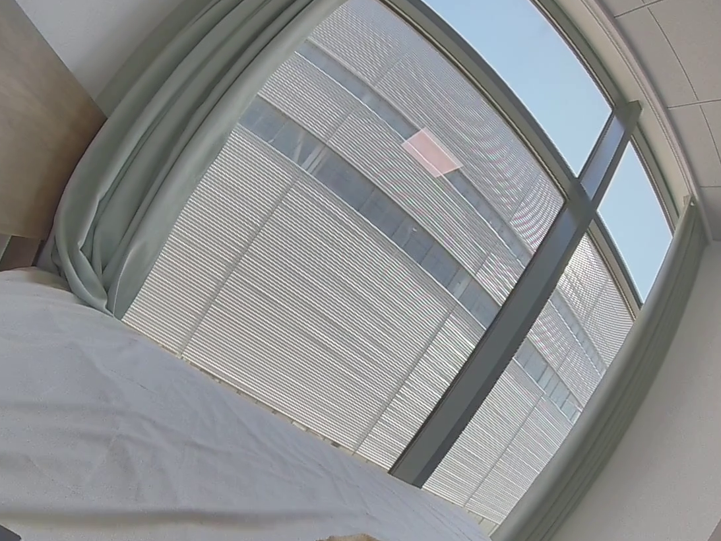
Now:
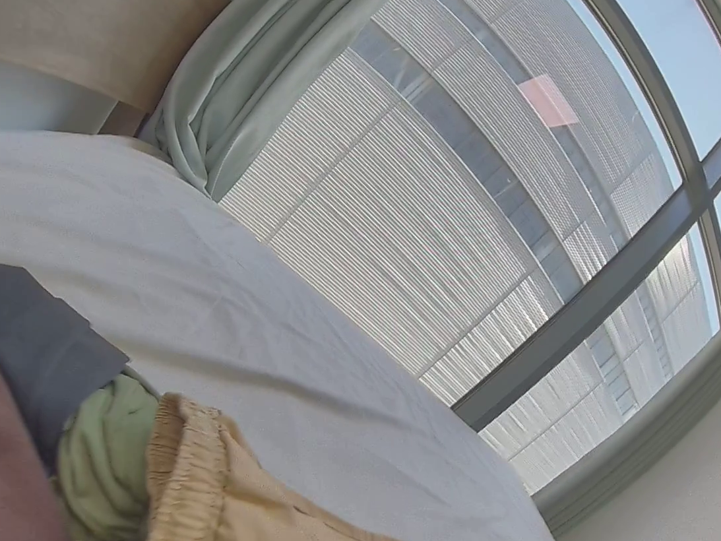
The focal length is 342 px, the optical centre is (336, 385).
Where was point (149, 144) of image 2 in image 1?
[47, 271]
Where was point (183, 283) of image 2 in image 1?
[79, 428]
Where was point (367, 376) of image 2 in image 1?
[292, 464]
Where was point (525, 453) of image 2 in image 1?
[488, 481]
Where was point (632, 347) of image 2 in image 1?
[562, 354]
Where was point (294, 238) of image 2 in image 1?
[206, 335]
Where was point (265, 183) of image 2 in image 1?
[168, 288]
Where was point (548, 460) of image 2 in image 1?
[510, 483]
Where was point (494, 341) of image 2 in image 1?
[431, 382]
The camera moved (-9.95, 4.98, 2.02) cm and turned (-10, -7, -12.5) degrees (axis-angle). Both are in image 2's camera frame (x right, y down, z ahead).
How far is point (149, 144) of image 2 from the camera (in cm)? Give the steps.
Same point in image 1: (47, 271)
Lens distortion: too large to triangulate
Depth by eye ≈ 73.7 cm
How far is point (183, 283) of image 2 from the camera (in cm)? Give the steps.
Same point in image 1: (79, 428)
Lens distortion: too large to triangulate
Depth by eye ≈ 42.9 cm
